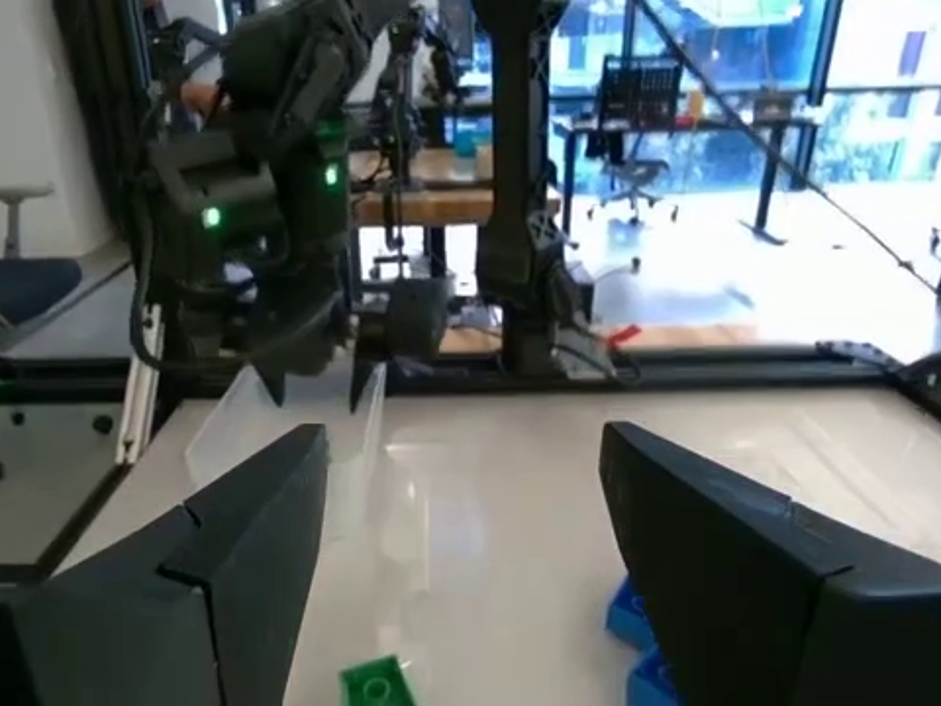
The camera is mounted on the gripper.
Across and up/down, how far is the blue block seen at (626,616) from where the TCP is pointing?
10.6 centimetres right and 21.4 centimetres down
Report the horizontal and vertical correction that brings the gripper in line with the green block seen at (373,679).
3.4 centimetres left and 21.7 centimetres down
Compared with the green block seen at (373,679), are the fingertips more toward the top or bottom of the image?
Top
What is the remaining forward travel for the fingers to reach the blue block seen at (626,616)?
About 18.8 centimetres
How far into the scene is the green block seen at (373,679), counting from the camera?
About 32.4 centimetres
